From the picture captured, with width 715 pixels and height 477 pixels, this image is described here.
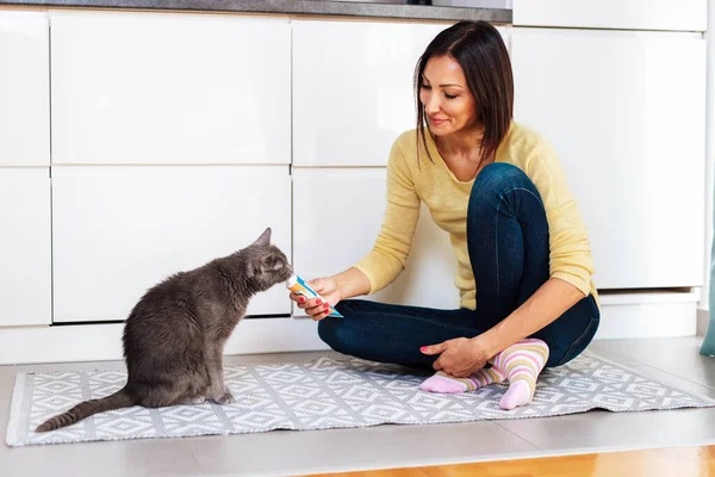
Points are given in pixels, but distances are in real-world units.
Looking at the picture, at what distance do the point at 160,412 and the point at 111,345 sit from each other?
651 mm

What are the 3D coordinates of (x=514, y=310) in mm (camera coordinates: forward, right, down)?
(2102, 346, 159)

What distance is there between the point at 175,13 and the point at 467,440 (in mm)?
1373

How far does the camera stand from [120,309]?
8.20 feet

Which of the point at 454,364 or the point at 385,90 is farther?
the point at 385,90

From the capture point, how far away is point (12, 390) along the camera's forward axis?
84.0 inches

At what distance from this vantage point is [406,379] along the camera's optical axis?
7.32 feet

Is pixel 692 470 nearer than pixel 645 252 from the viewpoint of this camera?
Yes

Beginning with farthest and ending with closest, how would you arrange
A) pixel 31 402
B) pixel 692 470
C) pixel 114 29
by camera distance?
1. pixel 114 29
2. pixel 31 402
3. pixel 692 470

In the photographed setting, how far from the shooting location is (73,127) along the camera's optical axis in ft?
7.95

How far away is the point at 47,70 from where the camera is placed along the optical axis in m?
2.40

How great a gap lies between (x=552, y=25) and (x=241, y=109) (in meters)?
0.91

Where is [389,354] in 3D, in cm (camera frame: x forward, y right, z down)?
(225, 7, 27)

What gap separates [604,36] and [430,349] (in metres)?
1.15

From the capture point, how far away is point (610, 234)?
2781 millimetres

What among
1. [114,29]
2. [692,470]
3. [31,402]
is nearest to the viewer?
[692,470]

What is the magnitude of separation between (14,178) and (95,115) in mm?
257

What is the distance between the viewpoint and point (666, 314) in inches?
113

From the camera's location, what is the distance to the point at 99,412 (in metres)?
1.87

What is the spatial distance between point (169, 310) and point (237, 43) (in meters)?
0.87

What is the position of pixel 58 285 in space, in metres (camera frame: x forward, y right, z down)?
(2.45, -0.77, 0.12)

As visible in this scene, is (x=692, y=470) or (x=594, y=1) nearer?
(x=692, y=470)

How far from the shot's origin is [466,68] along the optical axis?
2.06 m
